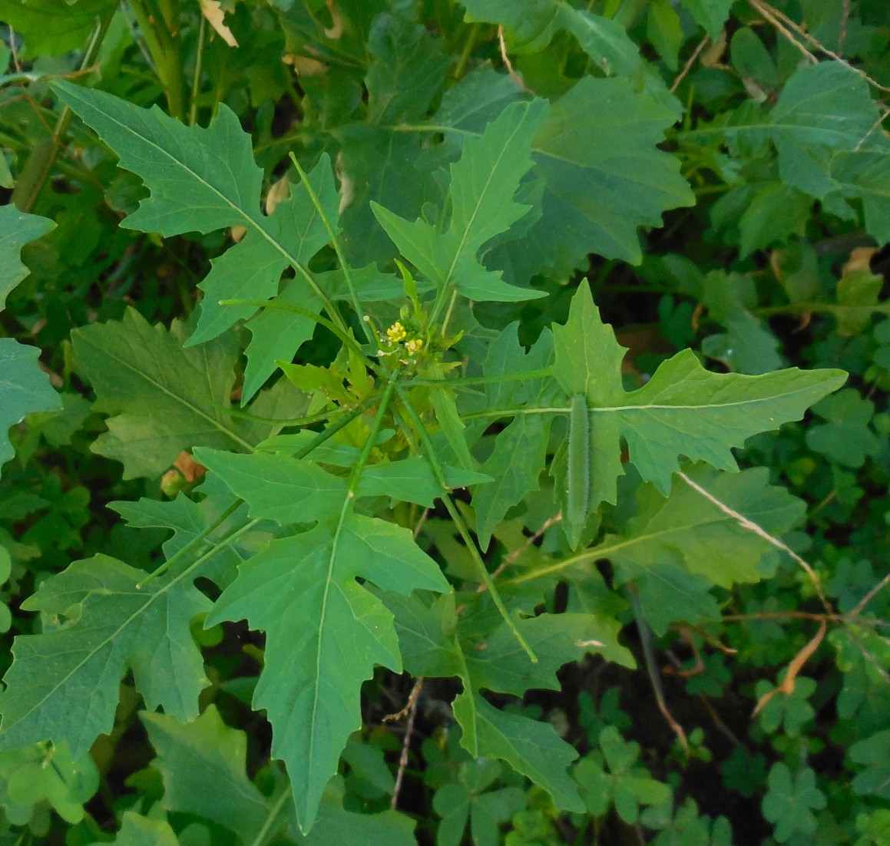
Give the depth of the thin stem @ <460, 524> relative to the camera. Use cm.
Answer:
26.3 cm, roughly.
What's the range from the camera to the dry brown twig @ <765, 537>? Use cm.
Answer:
Depth: 33.5 cm.
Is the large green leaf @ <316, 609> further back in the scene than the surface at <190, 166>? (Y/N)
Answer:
N
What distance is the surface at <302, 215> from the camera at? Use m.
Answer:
Maybe 0.287 m.
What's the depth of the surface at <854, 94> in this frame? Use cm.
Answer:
Somewhere near 35.3 cm.
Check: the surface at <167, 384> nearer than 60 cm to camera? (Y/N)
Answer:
Y
